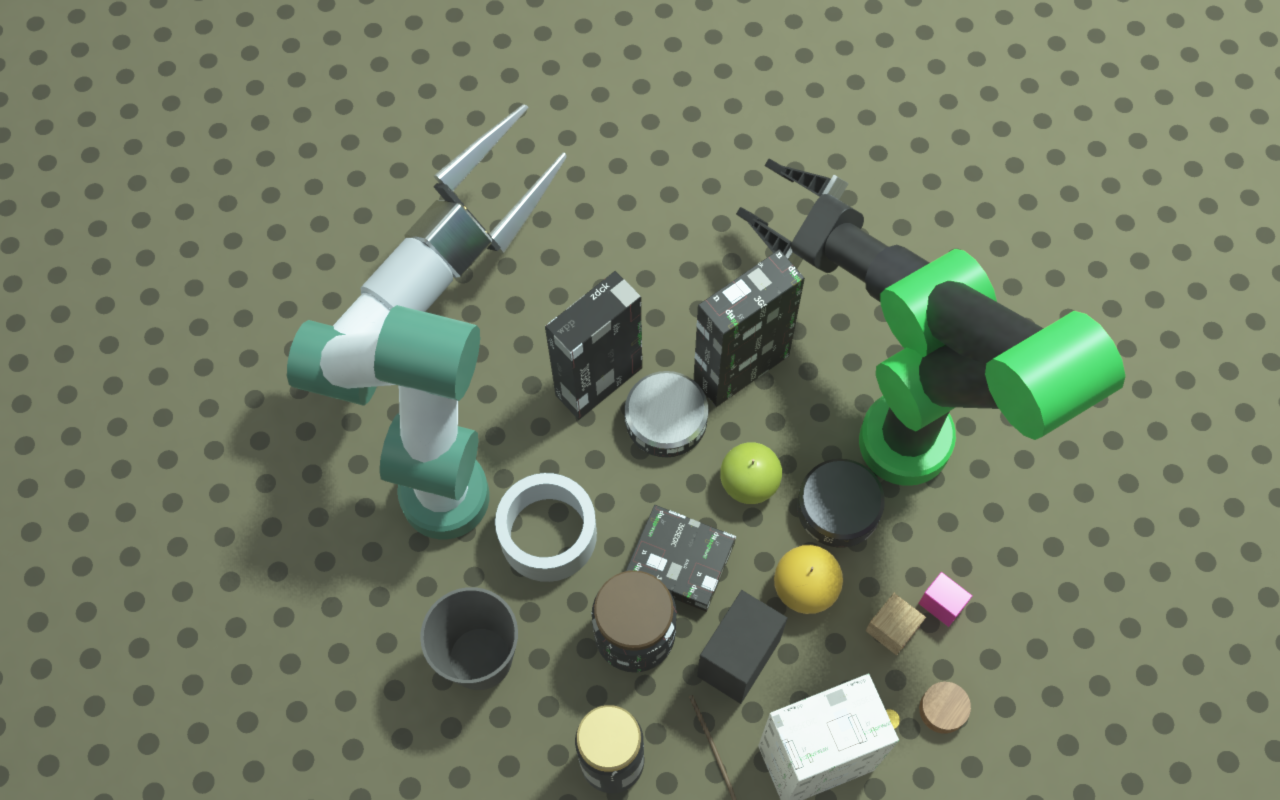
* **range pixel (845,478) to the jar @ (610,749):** 0.38 meters
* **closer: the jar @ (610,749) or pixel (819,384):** the jar @ (610,749)
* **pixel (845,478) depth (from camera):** 1.55 meters
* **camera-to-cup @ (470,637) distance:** 1.53 meters
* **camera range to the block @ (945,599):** 1.50 meters
